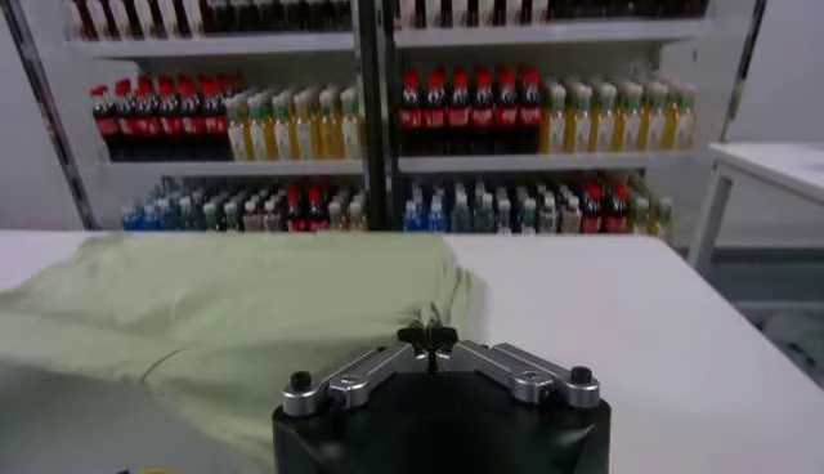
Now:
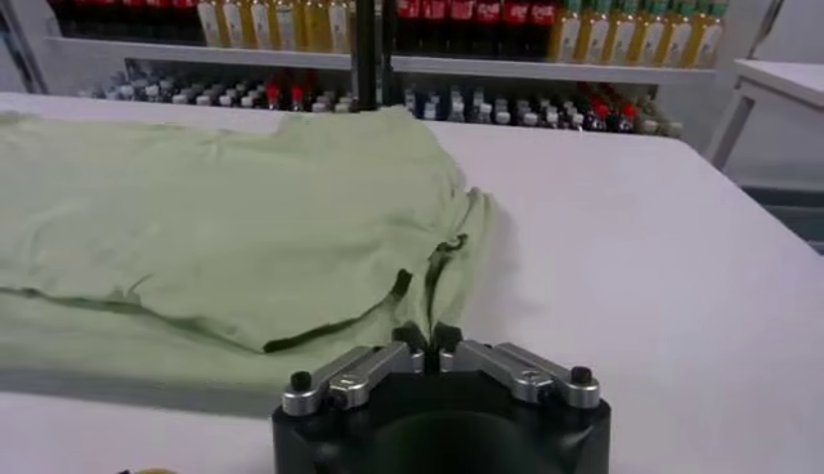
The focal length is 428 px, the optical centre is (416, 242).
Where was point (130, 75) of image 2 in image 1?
[165, 188]
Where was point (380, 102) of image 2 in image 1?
[390, 198]
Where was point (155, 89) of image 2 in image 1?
[187, 200]
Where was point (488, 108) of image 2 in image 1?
[490, 197]
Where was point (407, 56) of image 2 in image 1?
[412, 158]
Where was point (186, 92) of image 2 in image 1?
[214, 200]
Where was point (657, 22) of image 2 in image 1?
[634, 115]
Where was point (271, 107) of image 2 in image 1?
[291, 209]
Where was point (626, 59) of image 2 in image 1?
[611, 148]
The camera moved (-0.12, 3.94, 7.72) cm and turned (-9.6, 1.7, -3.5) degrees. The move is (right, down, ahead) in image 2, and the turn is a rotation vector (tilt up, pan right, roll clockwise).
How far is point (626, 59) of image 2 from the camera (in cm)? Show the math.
In image 1: (611, 148)
Lens distortion: small
Corrected for the turn = (611, 148) rotated by (9.6, -1.7, 3.5) degrees = (613, 84)
Shift in y = 84 − 59 = 25 px
Pixels from centre = 84 − 242 = -158 px
Depth = (focal length × move down − pixels from centre × move ahead) / shift = (428 × 3.94 − (-158) × 7.72) / 25 = (1686.32 − (-1219.76)) / 25 = 2906.08 / 25 = 116.2 cm
